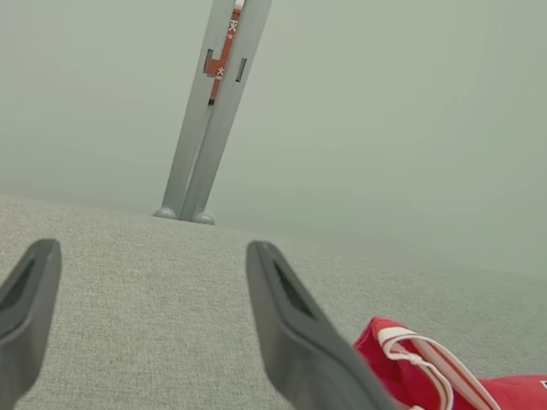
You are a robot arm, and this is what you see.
how far between the surface at (197, 343) and the surface at (207, 383)
(Unit: cm) Round it.
3

camera distance: the surface at (127, 304) less than the surface at (332, 86)?
yes

Which is farther out, the surface at (197, 343) or the surface at (355, 262)?
surface at (355, 262)

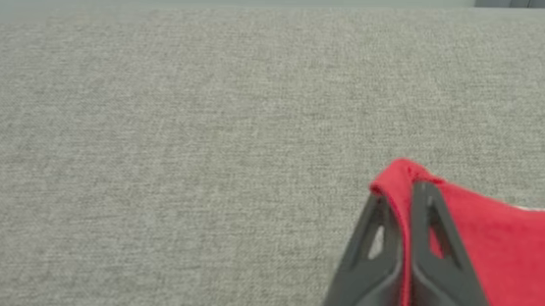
how far between the surface at (528, 40) and the surface at (207, 98)
(Unit: cm) Round it.
15

camera distance: the surface at (207, 98) less than the surface at (212, 9)?
yes

Which is farther out, the surface at (329, 248) or the surface at (528, 40)?
surface at (528, 40)

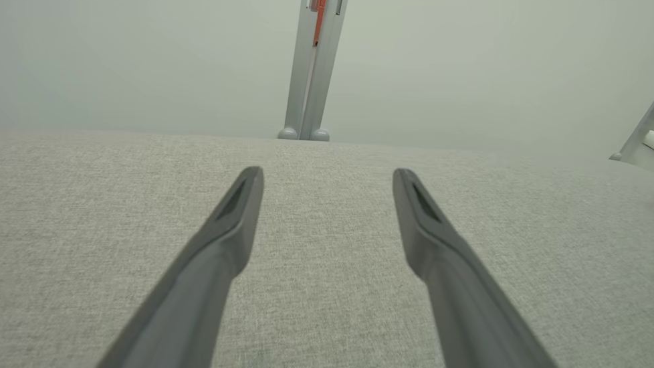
how far between the surface at (449, 33) and the surface at (63, 300)
(Unit: cm) Round it.
69

camera distance: the surface at (20, 291) less than the surface at (346, 215)?
yes

Which is farther out, the surface at (249, 286) or the surface at (449, 33)?
surface at (449, 33)

